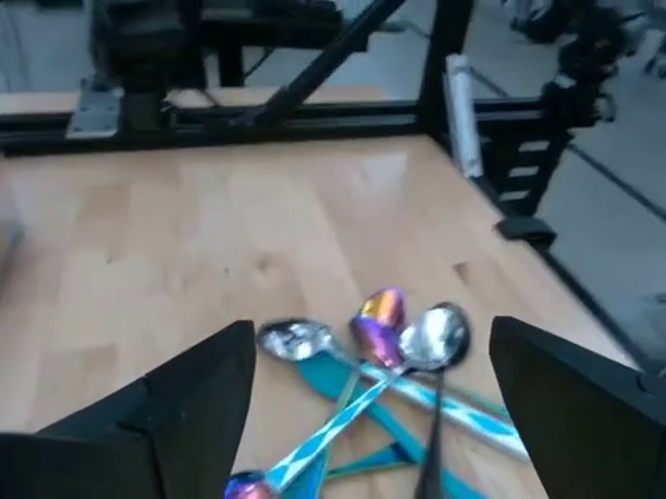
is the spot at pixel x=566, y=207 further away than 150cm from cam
Yes.

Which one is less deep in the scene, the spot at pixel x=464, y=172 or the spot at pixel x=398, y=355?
Pretty sure it's the spot at pixel x=398, y=355.

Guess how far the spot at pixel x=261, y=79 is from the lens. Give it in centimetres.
Estimated at 80.2cm.

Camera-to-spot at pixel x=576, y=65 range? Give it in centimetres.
Its depth is about 62.7cm.

